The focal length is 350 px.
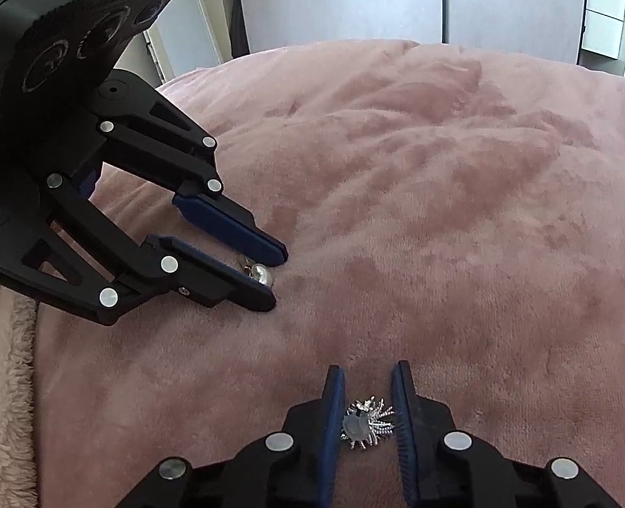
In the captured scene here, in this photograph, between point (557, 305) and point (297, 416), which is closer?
point (297, 416)

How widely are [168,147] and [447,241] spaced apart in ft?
0.458

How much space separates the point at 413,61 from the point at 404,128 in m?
0.140

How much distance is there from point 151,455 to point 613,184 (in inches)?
11.19

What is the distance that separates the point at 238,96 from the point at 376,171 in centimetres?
19.9

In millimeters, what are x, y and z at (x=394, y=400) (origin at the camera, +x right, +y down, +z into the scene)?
(25, 45, 100)

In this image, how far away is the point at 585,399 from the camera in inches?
3.45

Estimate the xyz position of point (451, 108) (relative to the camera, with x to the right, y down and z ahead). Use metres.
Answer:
(0.108, -0.122, 0.254)

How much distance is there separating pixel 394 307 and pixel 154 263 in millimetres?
95

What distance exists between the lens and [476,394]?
103 mm

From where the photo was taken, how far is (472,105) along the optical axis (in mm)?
253

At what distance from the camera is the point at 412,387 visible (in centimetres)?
9.5

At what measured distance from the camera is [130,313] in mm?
141

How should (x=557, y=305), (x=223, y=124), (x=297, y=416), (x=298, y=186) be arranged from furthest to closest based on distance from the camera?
(x=223, y=124), (x=298, y=186), (x=557, y=305), (x=297, y=416)

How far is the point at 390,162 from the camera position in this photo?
0.204 m

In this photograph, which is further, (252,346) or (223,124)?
(223,124)

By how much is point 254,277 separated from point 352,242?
47 millimetres

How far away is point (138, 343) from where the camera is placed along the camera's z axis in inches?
5.16

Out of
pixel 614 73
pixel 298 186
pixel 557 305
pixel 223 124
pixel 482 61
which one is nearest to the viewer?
pixel 557 305

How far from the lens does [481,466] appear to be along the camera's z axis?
0.195ft

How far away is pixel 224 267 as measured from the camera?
14.0 cm

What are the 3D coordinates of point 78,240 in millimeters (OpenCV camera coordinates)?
(-92, -7, 114)

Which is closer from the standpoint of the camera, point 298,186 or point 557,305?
point 557,305
